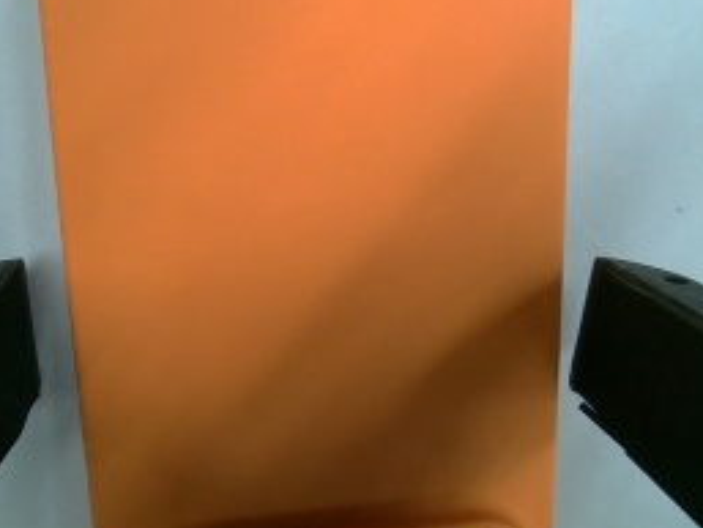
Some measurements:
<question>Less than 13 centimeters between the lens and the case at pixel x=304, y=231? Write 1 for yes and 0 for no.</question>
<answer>1</answer>
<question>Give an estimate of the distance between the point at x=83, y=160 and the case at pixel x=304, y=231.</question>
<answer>3.1 centimeters</answer>
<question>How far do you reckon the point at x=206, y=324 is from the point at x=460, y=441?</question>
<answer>4.2 centimeters</answer>
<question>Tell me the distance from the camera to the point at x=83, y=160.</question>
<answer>7.4 centimeters</answer>
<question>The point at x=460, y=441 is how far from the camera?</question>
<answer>9.2 centimeters</answer>
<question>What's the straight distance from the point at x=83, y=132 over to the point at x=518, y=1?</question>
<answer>6.1 centimeters</answer>
